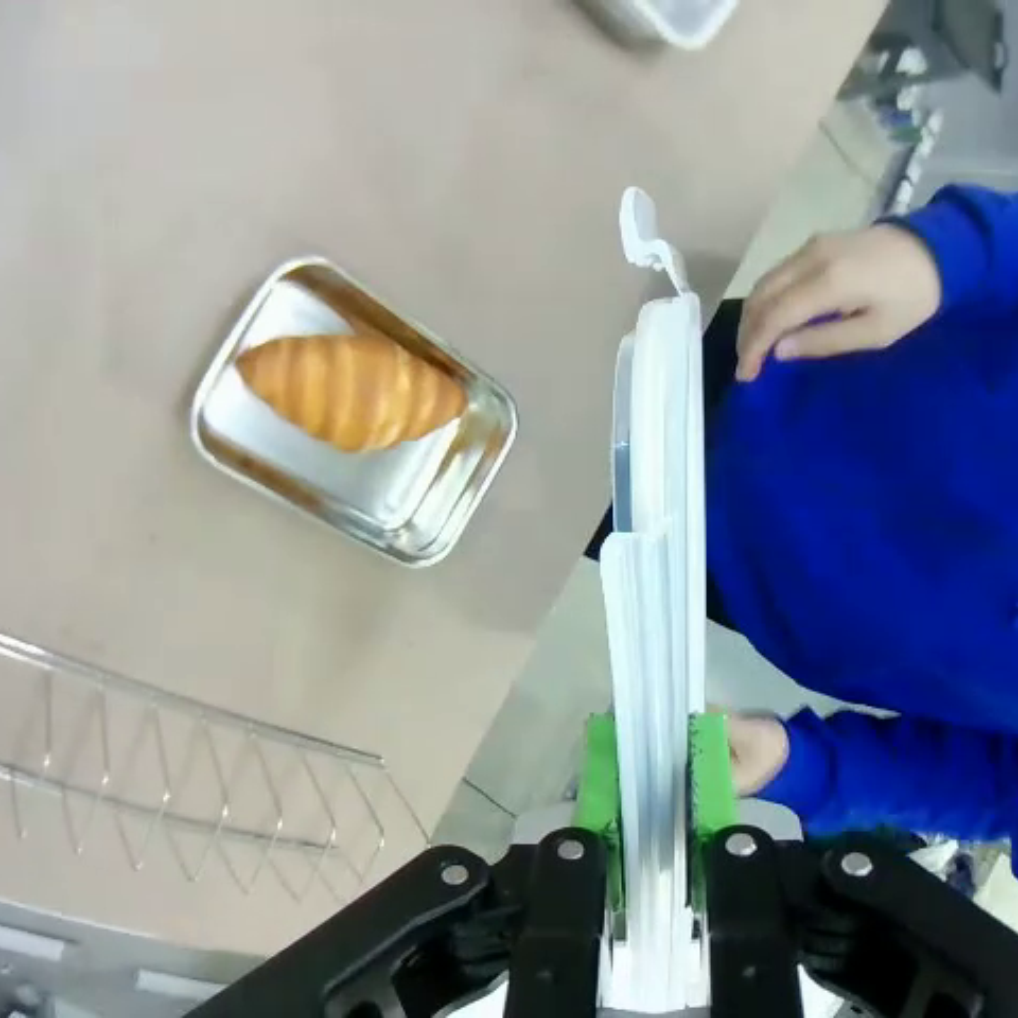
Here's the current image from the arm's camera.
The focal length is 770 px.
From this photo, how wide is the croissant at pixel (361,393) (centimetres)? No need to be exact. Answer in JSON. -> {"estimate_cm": 7}
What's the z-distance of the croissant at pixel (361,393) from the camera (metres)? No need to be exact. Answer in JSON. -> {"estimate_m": 0.43}
